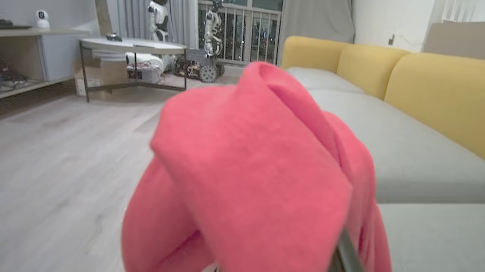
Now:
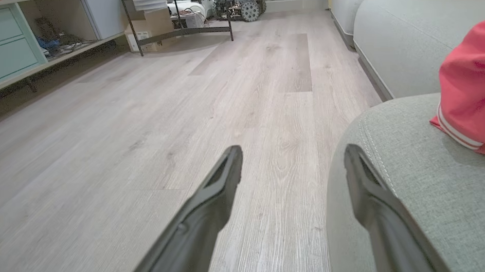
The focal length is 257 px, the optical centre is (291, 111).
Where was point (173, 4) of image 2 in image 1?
[132, 54]
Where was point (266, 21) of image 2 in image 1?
[221, 85]
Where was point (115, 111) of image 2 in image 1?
[46, 162]
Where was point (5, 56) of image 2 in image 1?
out of view
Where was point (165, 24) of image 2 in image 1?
[120, 76]
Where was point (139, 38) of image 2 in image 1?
[89, 84]
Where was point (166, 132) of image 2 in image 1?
[99, 193]
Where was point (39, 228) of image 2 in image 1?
out of view
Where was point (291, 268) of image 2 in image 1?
out of view
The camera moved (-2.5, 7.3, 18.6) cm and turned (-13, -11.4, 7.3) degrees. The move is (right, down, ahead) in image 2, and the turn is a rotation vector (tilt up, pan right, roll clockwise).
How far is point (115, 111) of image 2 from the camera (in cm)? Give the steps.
In image 1: (46, 162)
Lens distortion: too large to triangulate
Estimated depth ≈ 119.1 cm
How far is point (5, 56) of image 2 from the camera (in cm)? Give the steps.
In image 1: out of view, so can't triangulate
Estimated depth ≈ 119.8 cm
